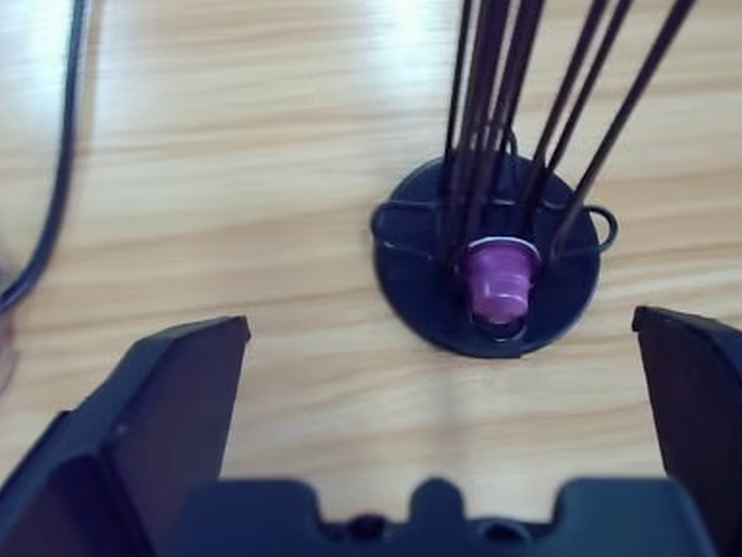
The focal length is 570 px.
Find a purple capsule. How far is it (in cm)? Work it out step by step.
Position in the image: (490, 278)
Opposite edges: (502, 238), (502, 324)
Span in the image = 324 − 238 = 86 px
Real span ≈ 3.6 cm
Distance = focal length × real span ÷ span in the image = 570 × 3.6 ÷ 86 = 23.9 cm
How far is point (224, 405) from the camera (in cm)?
11.3
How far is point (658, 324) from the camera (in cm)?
11.6
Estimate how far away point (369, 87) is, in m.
0.31
